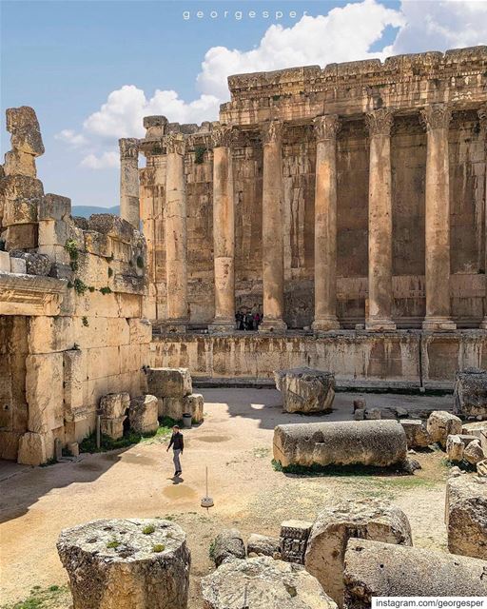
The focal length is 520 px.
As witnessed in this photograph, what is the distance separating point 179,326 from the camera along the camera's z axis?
2348 cm

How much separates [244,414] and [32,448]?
6.88 m

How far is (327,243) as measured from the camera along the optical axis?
70.7 ft

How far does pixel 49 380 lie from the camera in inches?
429

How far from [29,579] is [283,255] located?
2003cm

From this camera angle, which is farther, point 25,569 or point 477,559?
point 25,569

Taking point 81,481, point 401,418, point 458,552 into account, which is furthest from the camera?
point 401,418

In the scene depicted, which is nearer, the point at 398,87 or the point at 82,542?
the point at 82,542

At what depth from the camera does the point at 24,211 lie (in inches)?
450

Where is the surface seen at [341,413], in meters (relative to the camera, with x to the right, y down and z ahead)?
(2.91, 3.22, 15.40)

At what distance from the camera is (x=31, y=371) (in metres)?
10.6

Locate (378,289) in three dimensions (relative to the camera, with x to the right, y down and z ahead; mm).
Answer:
(5374, -589, 20781)

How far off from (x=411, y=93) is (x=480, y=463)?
52.0 ft

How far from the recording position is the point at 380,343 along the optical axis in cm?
1989

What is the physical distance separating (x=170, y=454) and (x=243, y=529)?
4325 millimetres

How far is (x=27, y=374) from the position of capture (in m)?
10.7

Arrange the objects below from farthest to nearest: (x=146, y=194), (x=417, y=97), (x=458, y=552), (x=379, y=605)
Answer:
(x=146, y=194), (x=417, y=97), (x=458, y=552), (x=379, y=605)

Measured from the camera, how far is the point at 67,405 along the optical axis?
11.4m

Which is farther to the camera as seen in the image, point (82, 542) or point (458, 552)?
point (458, 552)

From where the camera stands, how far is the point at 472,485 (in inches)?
270

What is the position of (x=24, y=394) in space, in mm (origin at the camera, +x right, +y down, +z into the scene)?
(-4581, 1878, 10875)

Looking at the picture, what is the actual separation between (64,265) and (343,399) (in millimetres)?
10602

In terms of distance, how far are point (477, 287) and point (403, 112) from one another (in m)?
8.12
